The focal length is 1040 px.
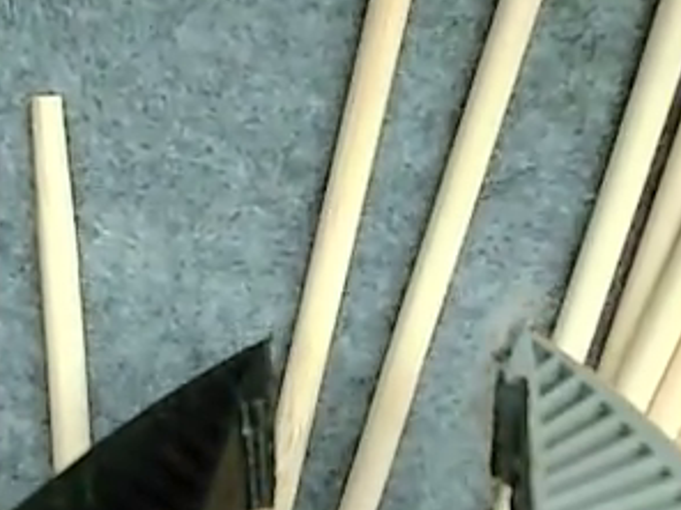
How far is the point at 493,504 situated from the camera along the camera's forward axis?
0.160 meters

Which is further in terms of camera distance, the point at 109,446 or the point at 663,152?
the point at 663,152

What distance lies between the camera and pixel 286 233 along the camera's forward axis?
15.1 cm

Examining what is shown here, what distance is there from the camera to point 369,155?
0.471ft

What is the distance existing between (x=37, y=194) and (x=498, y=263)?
6.7 cm

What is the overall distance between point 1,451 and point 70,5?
6.8cm

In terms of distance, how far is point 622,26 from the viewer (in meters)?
0.144

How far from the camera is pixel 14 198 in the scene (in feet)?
0.493

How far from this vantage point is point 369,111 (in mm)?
142

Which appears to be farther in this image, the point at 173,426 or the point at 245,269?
the point at 245,269

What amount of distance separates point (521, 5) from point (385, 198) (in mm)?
33

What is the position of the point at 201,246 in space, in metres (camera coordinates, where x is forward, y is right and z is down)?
(0.152, -0.020, -0.001)

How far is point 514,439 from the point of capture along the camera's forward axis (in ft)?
0.381

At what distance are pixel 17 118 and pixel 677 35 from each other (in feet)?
0.304

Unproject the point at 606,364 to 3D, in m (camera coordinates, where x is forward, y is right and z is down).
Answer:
(0.153, 0.039, 0.016)

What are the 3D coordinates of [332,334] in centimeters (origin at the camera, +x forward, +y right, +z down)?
(15.5, -0.1, 1.2)

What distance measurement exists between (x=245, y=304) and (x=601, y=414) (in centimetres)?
5.9

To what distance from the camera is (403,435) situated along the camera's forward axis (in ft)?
0.521

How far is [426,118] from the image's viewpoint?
0.147 metres

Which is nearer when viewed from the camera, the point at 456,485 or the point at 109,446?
the point at 109,446
